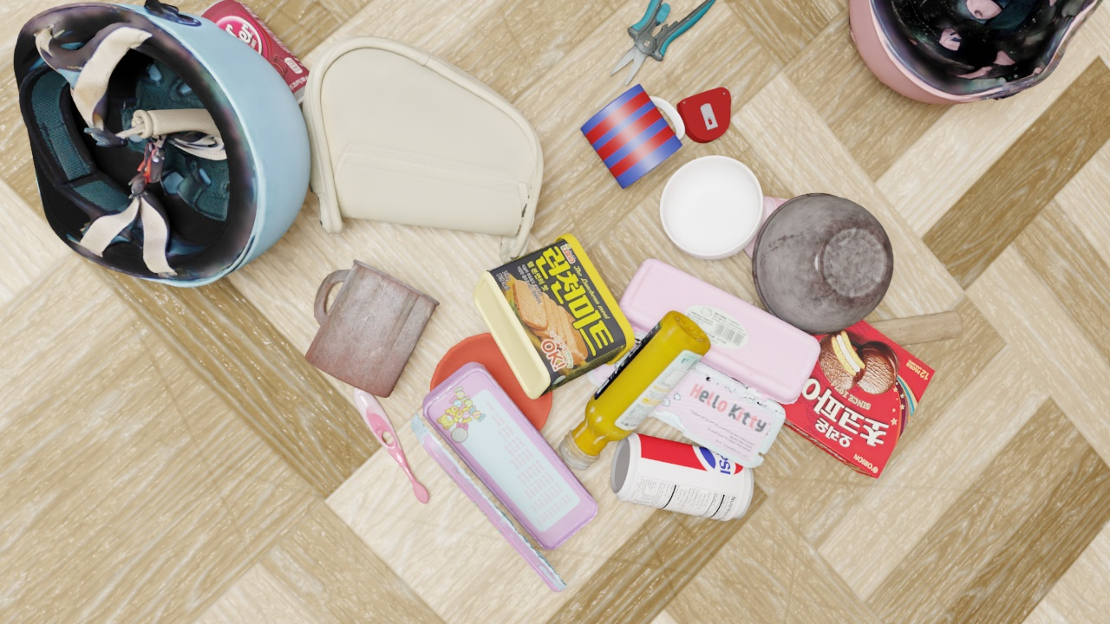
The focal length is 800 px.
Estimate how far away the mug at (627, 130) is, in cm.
81.8
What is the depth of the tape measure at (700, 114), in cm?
85.3
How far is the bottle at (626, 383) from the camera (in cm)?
77.9
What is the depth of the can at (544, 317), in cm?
76.5
